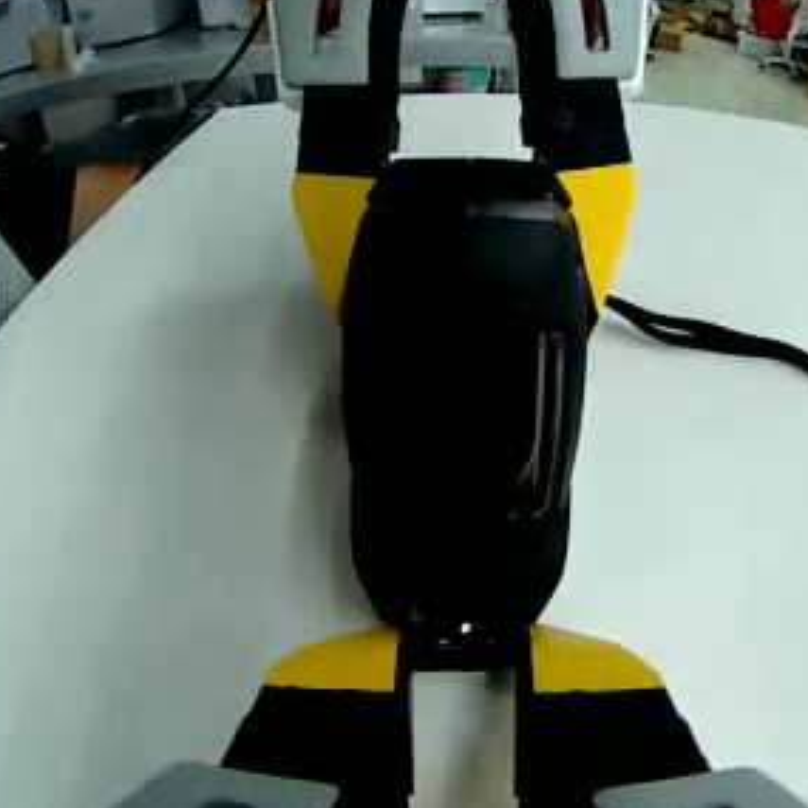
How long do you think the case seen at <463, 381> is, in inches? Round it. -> approx. 3 in
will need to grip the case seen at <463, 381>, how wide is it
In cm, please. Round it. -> approx. 4 cm
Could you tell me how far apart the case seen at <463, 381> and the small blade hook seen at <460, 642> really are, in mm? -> approx. 50 mm
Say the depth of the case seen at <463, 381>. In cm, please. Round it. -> approx. 10 cm
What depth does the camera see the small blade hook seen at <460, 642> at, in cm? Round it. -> approx. 10 cm
